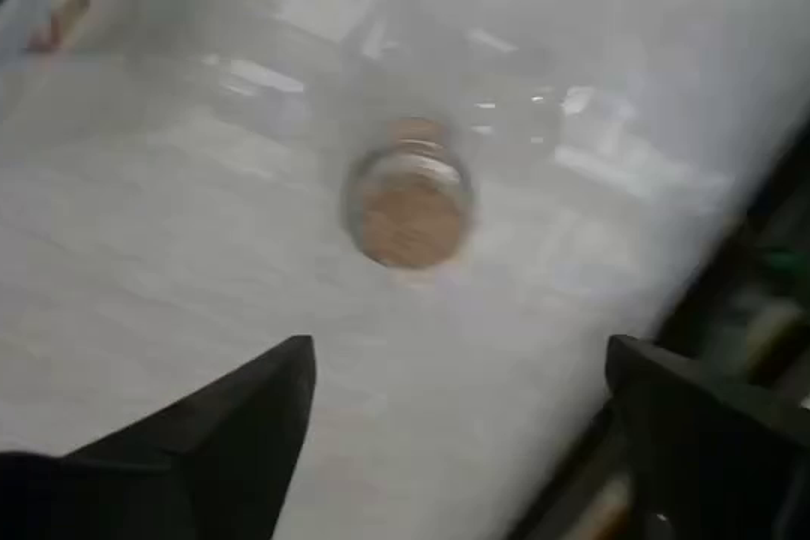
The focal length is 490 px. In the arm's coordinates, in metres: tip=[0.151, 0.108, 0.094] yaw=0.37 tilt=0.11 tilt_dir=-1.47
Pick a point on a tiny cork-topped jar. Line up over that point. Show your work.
Tiny cork-topped jar: at (408, 197)
Spot straight below the gripper: (456, 225)
Gap right in the image ≈ -0.017 m
Gap up in the image ≈ 0.011 m
Image right, in the arm's axes = (cos(yaw), sin(yaw)) = (cos(0.37), sin(0.37)) = (0.932, 0.362)
Image up, in the arm's axes = (-sin(yaw), cos(yaw)) = (-0.362, 0.932)
Move = gap right × image right + gap up × image up = -0.017 × (0.932, 0.362) + 0.011 × (-0.362, 0.932) = (-0.020, 0.004) m
Target = tip + move = (0.151, 0.108) + (-0.020, 0.004) = (0.131, 0.112) m
Distance to move = √((-0.020)² + 0.004²) = 0.02040 m
Lined up already (within 0.02 m)? 0.02040 ≥ 0.02, so no
